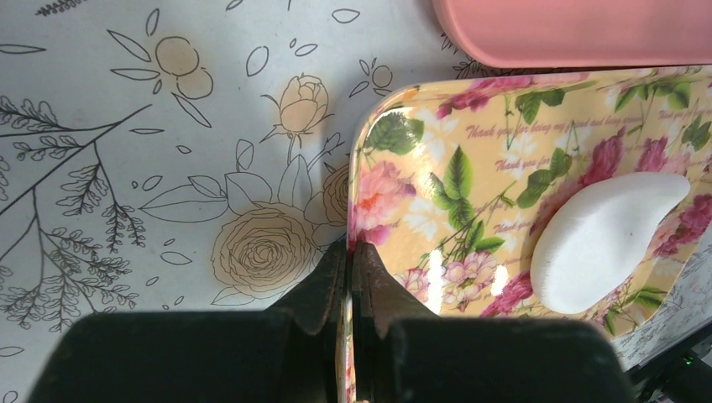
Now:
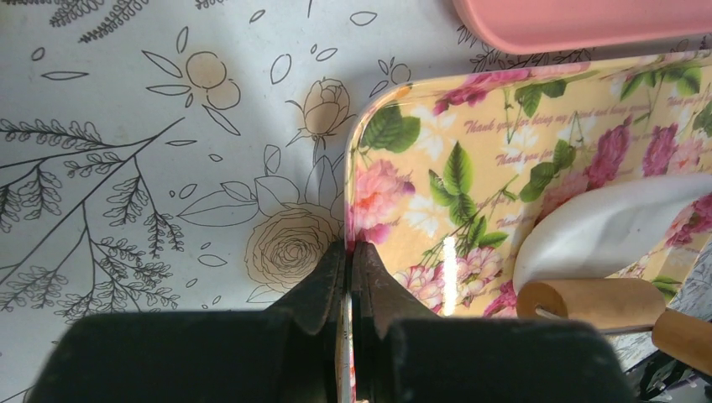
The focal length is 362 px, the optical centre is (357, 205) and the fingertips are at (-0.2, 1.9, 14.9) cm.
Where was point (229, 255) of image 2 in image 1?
[194, 253]
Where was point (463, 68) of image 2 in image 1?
[446, 74]
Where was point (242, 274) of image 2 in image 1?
[207, 274]
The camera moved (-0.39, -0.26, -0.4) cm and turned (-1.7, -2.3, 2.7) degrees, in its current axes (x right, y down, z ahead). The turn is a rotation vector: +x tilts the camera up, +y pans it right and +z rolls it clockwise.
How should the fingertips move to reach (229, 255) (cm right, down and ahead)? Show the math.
Match in image 1: (194, 253)
Lens distortion: small
With the camera's turn undone = (194, 253) rotated by (1.7, 2.3, -2.7) degrees = (214, 249)
Shift in x = 214 - 229 = -15 px
Pixels from centre = 214 - 357 = -143 px
Depth = (focal length × move right - pixels from centre × move ahead) / shift = (362 × (-0.39) - (-143) × (-0.4)) / (-15) = (-141.18 - 57.2) / (-15) = -198.38 / (-15) = 13.2 cm
Right of the camera = (x - centre x) × depth / focal length = (229 - 357) × 13.2 / 362 = -4.7 cm
Down from the camera = (y - centre y) × depth / focal length = (255 - 205) × 13.2 / 362 = 1.8 cm
Offset = (right, down, depth) - fingertips = (-4.7, 1.8, 13.2) - (-0.2, 1.9, 14.9) = (-4.5, -0.1, -1.7) cm
Between the fingers? maybe
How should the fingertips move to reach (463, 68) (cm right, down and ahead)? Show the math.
Match in image 1: (446, 74)
Lens distortion: small
With the camera's turn undone = (446, 74) rotated by (1.7, 2.3, -2.7) degrees = (456, 56)
Shift in y = 56 - 68 = -12 px
Pixels from centre = 56 - 205 = -149 px
Depth = (focal length × move down - pixels from centre × move ahead) / shift = (362 × (-0.26) - (-149) × (-0.4)) / (-12) = (-94.12 - 59.6) / (-12) = -153.72 / (-12) = 12.8 cm
Right of the camera = (x - centre x) × depth / focal length = (463 - 357) × 12.8 / 362 = 3.7 cm
Down from the camera = (y - centre y) × depth / focal length = (68 - 205) × 12.8 / 362 = -4.8 cm
Offset = (right, down, depth) - fingertips = (3.7, -4.8, 12.8) - (-0.2, 1.9, 14.9) = (3.9, -6.7, -2.1) cm
Between the fingers? no
